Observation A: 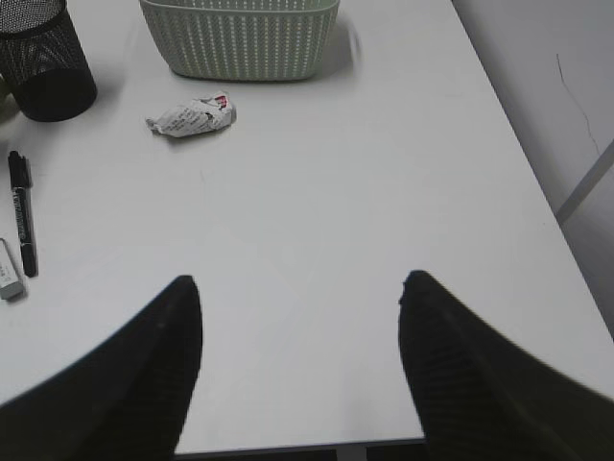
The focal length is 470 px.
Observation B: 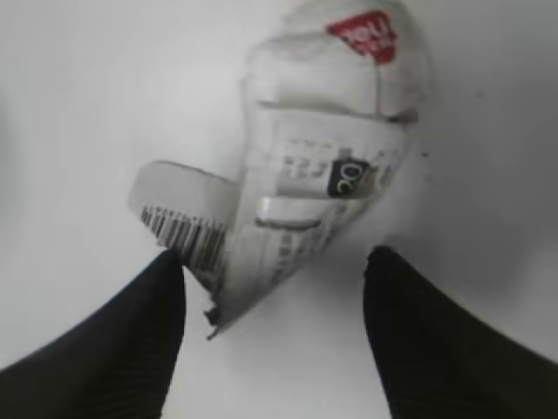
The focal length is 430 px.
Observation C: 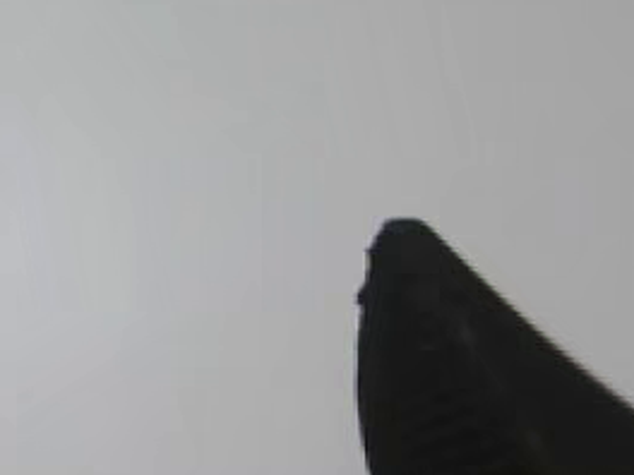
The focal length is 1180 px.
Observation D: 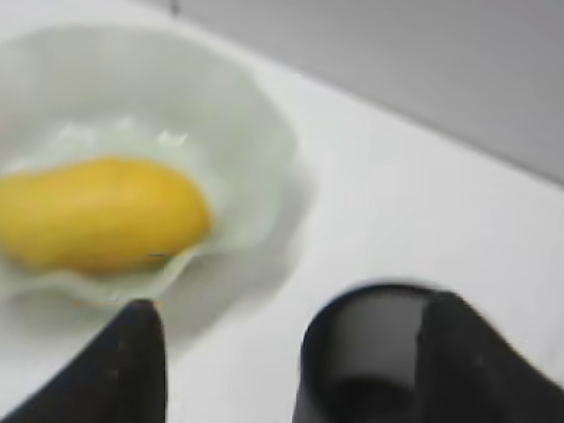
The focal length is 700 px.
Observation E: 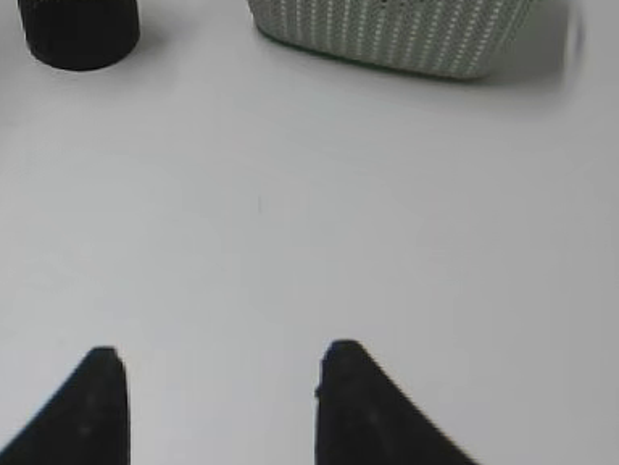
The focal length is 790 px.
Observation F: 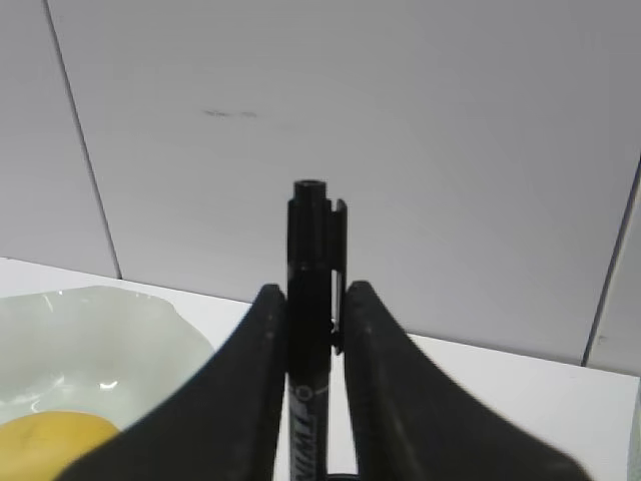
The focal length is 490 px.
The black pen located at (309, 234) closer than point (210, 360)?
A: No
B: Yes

A

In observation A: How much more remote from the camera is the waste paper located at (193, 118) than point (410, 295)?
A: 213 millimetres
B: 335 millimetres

B

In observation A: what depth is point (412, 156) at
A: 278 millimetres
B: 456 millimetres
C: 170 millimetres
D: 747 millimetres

B

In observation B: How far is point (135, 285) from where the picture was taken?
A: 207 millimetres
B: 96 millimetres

B

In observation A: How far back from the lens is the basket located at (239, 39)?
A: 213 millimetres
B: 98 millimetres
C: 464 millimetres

C

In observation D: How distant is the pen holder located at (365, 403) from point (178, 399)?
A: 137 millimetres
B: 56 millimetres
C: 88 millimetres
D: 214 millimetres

C

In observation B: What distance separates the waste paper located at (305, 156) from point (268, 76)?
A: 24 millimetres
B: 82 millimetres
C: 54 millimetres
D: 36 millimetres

A

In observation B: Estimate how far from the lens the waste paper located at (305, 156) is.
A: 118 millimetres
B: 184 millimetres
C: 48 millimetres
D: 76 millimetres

A

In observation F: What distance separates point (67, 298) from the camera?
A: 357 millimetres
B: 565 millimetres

A

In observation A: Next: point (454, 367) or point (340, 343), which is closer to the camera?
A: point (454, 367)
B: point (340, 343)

A

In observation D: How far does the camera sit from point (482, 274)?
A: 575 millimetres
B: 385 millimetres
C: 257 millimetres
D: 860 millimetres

B

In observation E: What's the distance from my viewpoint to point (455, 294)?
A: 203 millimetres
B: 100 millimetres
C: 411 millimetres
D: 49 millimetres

C

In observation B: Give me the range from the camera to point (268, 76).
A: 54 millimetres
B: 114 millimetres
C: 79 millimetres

B

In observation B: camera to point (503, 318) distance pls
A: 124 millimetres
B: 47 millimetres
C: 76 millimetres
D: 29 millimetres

A

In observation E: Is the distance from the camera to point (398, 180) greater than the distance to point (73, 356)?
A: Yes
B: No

A

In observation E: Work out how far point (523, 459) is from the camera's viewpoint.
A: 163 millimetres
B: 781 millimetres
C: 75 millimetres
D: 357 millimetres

D

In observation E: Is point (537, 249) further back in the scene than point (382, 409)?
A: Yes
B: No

A

